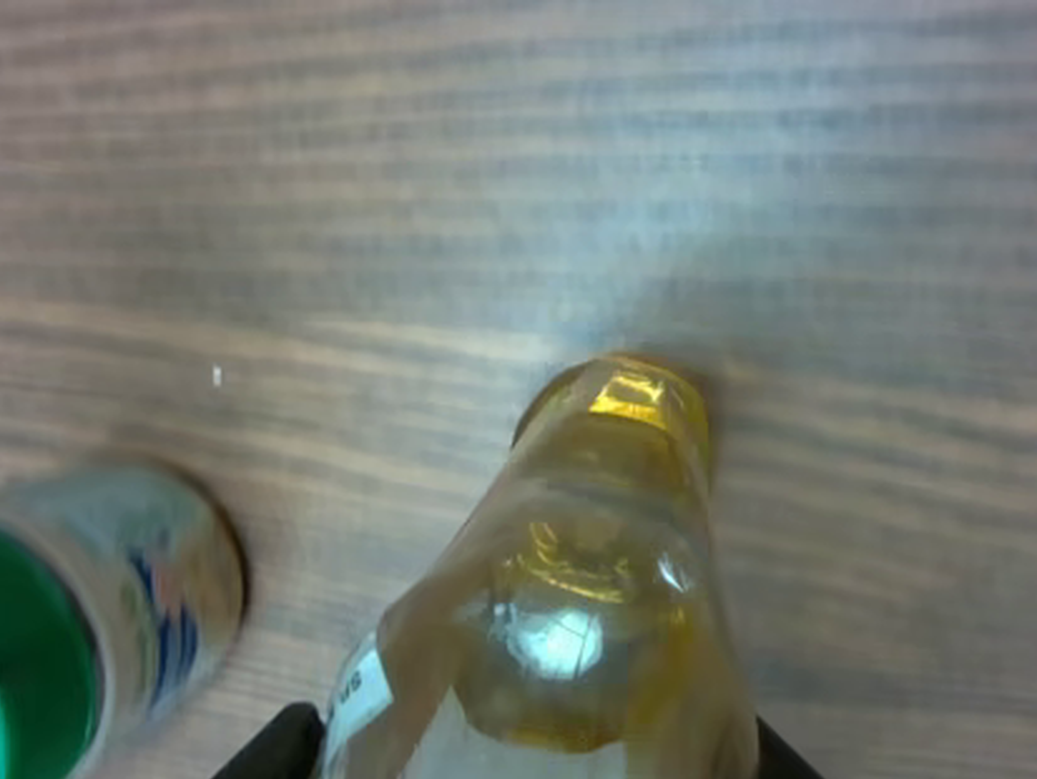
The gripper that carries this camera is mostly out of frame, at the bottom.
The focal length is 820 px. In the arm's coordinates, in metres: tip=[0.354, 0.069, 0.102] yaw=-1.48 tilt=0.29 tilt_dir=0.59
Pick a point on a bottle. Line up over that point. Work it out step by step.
Bottle: at (71, 569)
Spot straight below the gripper: (604, 514)
Offset right in the picture ≈ -0.103 m
Offset up in the picture ≈ -0.003 m
Picture right, in the arm's axes = (cos(yaw), sin(yaw)) = (cos(-1.48), sin(-1.48)) = (0.091, -0.996)
Picture up, in the arm's axes = (-sin(yaw), cos(yaw)) = (0.996, 0.091)
Move = offset right × picture right + offset up × picture up = -0.103 × (0.091, -0.996) + (-0.003) × (0.996, 0.091) = (-0.012, 0.102) m
Target = tip + move = (0.354, 0.069) + (-0.012, 0.102) = (0.342, 0.171) m
Distance to move = √((-0.012)² + 0.102²) = 0.103 m
Lined up before moving (within 0.02 m)? 0.103 ≥ 0.02, so no
